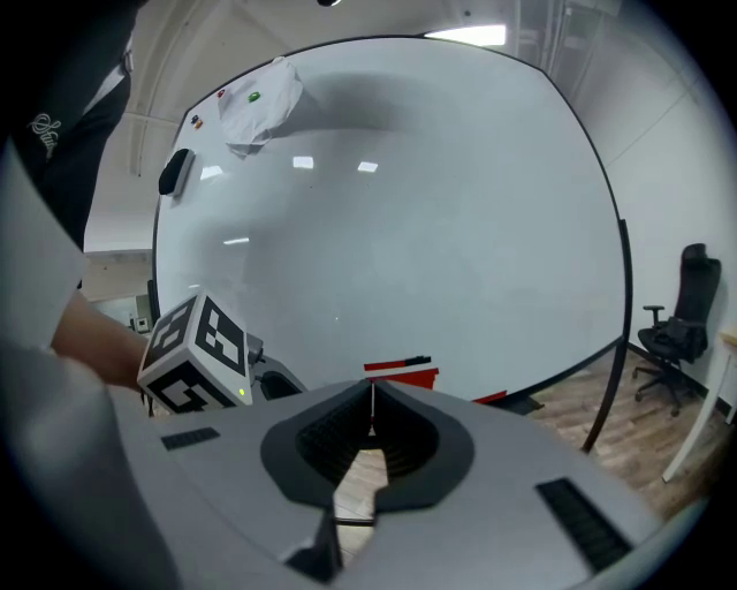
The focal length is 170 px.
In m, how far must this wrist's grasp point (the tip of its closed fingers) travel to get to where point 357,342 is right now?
0.124

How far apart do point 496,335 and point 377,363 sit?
0.587 feet

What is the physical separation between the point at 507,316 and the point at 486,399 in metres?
0.137

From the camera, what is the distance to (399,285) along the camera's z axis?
22.2cm

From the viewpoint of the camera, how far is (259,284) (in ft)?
0.764

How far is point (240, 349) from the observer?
0.386 ft

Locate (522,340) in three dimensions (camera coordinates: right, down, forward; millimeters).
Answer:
(234, 73, 215)

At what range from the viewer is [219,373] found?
8.4 centimetres

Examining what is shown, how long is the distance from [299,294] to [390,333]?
135 millimetres

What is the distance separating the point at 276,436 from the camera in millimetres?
44

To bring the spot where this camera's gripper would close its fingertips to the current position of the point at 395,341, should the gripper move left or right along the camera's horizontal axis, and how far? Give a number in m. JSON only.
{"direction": "right", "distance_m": 0.039}

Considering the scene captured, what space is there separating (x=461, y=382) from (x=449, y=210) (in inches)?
9.72

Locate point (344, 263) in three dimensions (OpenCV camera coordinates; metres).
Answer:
(-0.035, -0.040, 0.224)

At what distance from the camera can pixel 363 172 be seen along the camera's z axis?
0.711 feet

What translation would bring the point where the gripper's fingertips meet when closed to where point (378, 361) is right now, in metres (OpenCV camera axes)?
(0.016, 0.040, 0.122)

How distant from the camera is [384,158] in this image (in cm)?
21.4

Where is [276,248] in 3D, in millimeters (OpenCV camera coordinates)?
(-137, -66, 229)

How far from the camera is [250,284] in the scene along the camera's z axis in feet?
0.767

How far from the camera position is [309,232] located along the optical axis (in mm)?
225

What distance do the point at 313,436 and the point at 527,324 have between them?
0.309m

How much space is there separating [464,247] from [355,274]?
0.501 feet

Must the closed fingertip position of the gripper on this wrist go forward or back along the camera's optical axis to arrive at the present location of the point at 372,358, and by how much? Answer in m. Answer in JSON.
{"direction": "forward", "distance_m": 0.123}
